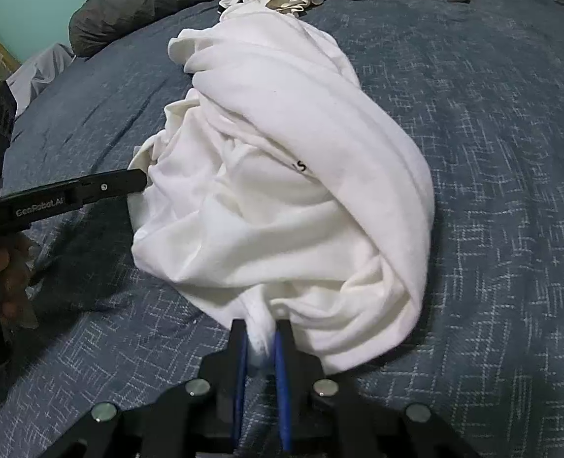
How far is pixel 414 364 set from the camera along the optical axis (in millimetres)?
105

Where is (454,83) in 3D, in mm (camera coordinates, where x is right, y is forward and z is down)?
(145, 200, -123)

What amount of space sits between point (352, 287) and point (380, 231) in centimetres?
2.6

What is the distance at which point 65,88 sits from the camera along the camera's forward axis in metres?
0.660

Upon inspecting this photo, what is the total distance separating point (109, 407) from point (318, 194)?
112 millimetres

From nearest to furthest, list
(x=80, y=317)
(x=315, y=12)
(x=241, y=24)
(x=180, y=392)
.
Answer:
(x=180, y=392) < (x=80, y=317) < (x=241, y=24) < (x=315, y=12)

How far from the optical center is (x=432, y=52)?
0.237 metres

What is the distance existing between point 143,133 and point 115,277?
171mm

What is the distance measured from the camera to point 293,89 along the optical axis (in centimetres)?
13.5

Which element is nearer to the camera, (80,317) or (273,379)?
(273,379)

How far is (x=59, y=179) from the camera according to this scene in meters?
0.300

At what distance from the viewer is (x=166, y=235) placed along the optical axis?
153mm

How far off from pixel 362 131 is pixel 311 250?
57mm

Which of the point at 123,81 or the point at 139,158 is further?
the point at 123,81

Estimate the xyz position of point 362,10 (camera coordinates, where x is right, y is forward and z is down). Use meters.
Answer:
(0.126, 0.352, -0.328)

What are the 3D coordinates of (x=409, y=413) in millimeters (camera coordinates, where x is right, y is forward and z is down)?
(35, 63, 47)

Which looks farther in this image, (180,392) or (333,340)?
(333,340)

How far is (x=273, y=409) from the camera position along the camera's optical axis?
0.360ft

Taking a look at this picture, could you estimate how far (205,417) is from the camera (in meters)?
0.066

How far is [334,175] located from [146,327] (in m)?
0.126

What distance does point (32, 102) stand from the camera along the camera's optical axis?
807 mm

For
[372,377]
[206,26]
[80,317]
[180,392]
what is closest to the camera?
[180,392]

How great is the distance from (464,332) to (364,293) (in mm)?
49
